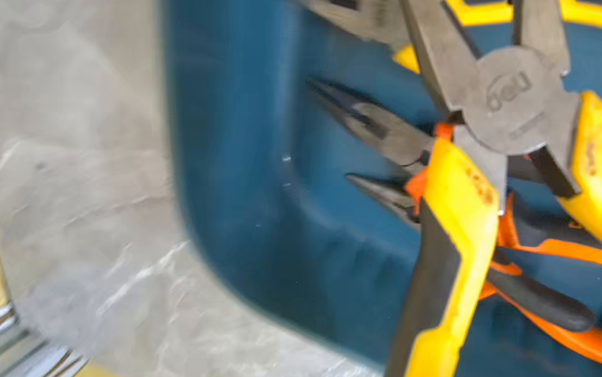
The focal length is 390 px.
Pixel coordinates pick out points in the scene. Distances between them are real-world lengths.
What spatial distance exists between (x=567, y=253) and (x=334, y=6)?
14.1 centimetres

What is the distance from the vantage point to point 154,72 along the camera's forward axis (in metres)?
0.24

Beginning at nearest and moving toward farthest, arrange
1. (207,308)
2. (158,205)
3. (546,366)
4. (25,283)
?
(546,366), (158,205), (207,308), (25,283)

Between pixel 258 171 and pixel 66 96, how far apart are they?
0.508 ft

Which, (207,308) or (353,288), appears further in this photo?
(207,308)

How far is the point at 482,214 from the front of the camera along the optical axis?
0.07 m

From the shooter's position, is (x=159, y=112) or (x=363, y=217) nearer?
(x=363, y=217)

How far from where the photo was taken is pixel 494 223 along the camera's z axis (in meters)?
0.07

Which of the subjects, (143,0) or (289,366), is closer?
(143,0)

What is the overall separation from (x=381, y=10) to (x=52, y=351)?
1.713 feet

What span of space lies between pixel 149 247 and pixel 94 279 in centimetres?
8.3

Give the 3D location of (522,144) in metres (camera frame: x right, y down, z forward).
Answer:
(0.043, -0.008, 0.069)

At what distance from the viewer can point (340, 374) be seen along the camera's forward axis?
0.28 metres

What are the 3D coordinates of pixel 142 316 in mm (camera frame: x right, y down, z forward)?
(-125, 101, 361)

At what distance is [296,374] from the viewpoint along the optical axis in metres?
0.30

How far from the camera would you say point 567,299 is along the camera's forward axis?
0.471ft

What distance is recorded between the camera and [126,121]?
10.68 inches

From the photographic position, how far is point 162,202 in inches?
11.33

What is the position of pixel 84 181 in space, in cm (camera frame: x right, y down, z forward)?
(-14.4, -0.3, 31.6)

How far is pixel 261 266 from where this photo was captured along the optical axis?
0.631 feet

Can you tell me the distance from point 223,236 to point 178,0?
0.294ft

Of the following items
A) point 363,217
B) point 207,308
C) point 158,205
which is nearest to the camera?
point 363,217

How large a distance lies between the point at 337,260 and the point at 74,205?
0.22 meters
